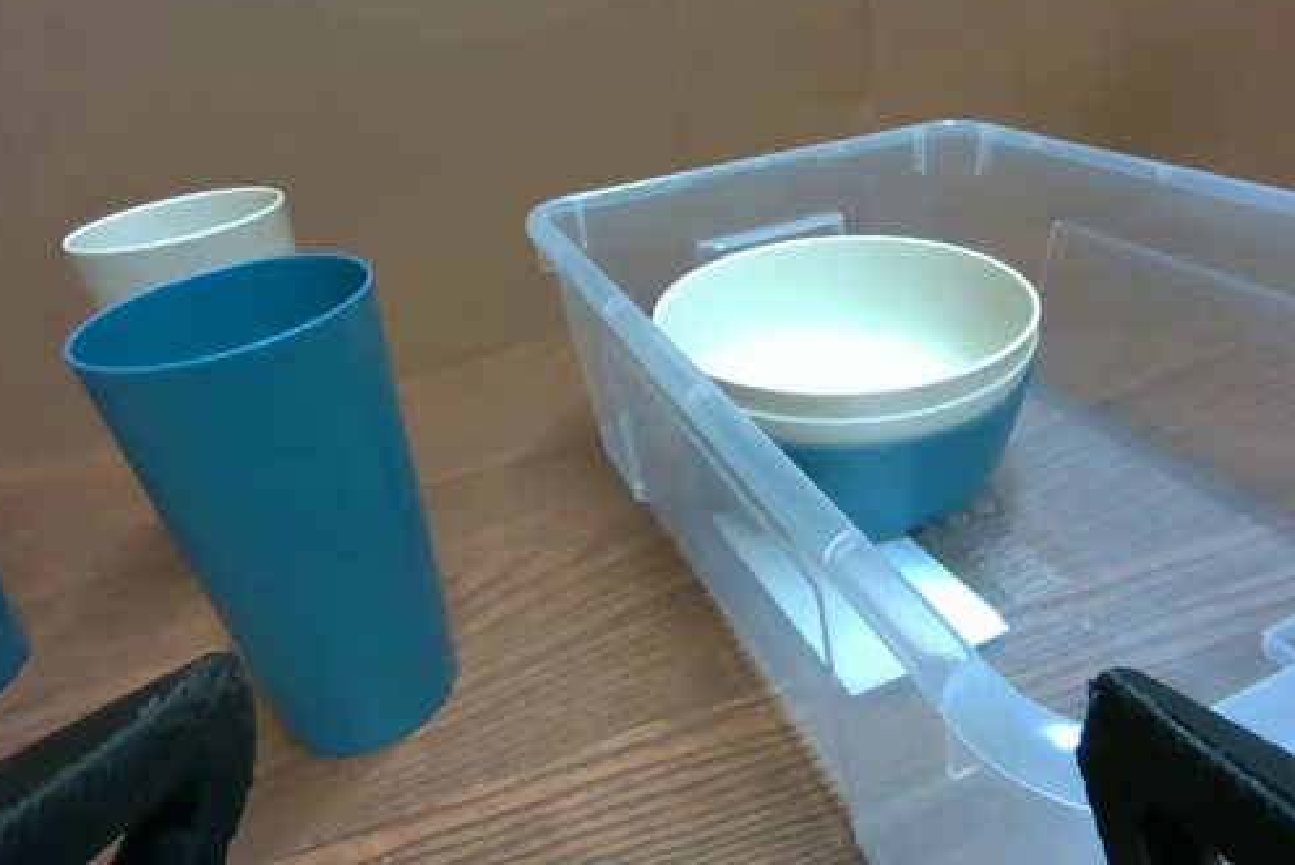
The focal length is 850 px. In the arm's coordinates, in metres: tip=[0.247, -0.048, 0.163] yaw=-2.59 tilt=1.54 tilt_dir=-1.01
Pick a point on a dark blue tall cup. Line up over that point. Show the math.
Dark blue tall cup: at (233, 369)
Where the gripper would land: below the image
Offset right in the image ≈ -0.121 m
Offset up in the image ≈ 0.138 m
Image right, in the arm's axes = (cos(yaw), sin(yaw)) = (cos(-2.59), sin(-2.59)) = (-0.852, -0.524)
Image up, in the arm's axes = (-sin(yaw), cos(yaw)) = (0.524, -0.852)
Move = offset right · image right + offset up · image up = -0.121 · (-0.852, -0.524) + 0.138 · (0.524, -0.852) = (0.175, -0.054) m
Goal = tip + move = (0.247, -0.048) + (0.175, -0.054) = (0.422, -0.102) m
Distance to move = √(0.175² + (-0.054)²) = 0.183 m
Lined up already (within 0.02 m)? 0.183 ≥ 0.02, so no
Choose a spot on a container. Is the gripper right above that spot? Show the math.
Container: at (1231, 526)
Where the gripper would land: below the image
Offset right in the image ≈ 0.225 m
Offset up in the image ≈ 0.229 m
Image right, in the arm's axes = (cos(yaw), sin(yaw)) = (cos(-2.59), sin(-2.59)) = (-0.852, -0.524)
Image up, in the arm's axes = (-sin(yaw), cos(yaw)) = (0.524, -0.852)
Move = offset right · image right + offset up · image up = 0.225 · (-0.852, -0.524) + 0.229 · (0.524, -0.852) = (-0.072, -0.313) m
Goal = tip + move = (0.247, -0.048) + (-0.072, -0.313) = (0.175, -0.361) m
Distance to move = √((-0.072)² + (-0.313)²) = 0.321 m
Lined up (within 0.02 m)? 0.321 ≥ 0.02, so no
